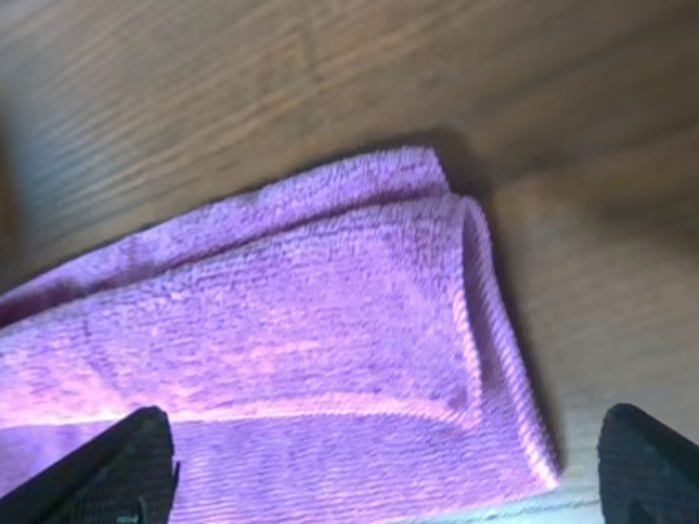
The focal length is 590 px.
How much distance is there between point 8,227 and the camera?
0.315 metres

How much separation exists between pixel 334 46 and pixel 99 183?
0.442ft

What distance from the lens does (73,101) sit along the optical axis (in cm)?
29.4

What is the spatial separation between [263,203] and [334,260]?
4.9 cm

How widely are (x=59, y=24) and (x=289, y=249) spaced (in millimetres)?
210

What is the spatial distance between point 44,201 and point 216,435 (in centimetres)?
16.0

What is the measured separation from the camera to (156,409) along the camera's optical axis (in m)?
0.097

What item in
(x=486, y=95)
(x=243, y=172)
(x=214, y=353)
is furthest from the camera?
(x=243, y=172)

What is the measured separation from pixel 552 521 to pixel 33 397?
20.0 cm

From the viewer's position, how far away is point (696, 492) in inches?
2.59

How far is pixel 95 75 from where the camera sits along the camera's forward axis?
0.287 m

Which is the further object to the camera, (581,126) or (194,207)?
(194,207)

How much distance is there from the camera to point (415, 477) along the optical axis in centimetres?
18.3

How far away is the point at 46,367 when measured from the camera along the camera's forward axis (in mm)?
236

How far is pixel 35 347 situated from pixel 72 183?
0.091m

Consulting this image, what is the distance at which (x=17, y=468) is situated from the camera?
0.257 m

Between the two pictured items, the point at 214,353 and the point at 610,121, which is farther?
the point at 214,353

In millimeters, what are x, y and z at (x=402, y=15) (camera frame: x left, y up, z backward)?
(-19, 86, -203)

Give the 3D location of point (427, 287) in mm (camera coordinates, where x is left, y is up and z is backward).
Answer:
(-23, -7, -171)

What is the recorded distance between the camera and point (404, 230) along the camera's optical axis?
17.1 cm

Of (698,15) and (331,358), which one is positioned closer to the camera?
(698,15)

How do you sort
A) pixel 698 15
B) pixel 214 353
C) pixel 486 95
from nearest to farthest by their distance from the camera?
pixel 698 15
pixel 486 95
pixel 214 353

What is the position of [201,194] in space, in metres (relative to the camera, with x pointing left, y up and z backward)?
(0.061, 0.028, -0.247)
